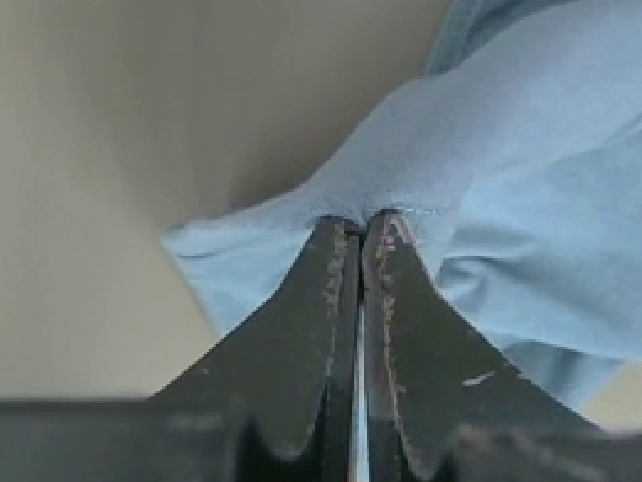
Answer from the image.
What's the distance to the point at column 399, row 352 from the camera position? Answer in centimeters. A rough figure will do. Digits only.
10
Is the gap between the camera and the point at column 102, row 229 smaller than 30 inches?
yep
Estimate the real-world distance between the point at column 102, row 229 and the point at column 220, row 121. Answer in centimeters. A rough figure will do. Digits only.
6
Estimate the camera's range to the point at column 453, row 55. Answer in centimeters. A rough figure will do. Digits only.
37
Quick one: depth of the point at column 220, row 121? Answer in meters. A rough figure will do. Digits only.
0.37
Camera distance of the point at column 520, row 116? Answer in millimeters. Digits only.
293
